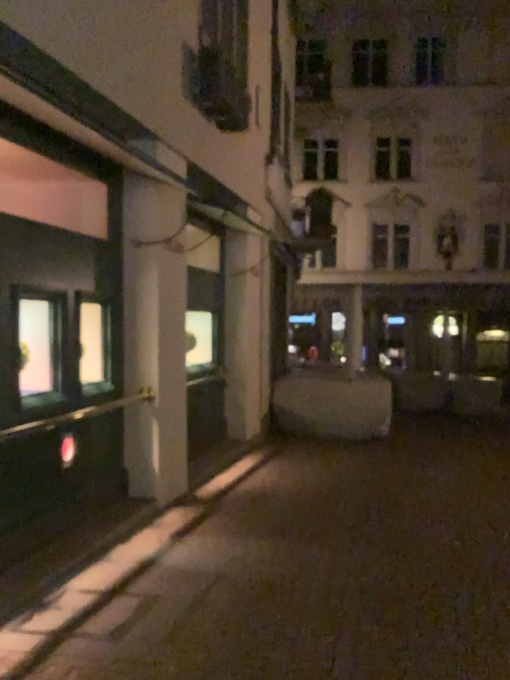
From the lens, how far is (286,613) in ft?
15.6

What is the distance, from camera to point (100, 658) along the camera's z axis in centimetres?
400

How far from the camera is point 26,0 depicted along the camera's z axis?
15.6 ft

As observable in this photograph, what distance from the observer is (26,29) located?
474cm

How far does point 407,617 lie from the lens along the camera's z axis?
15.7ft
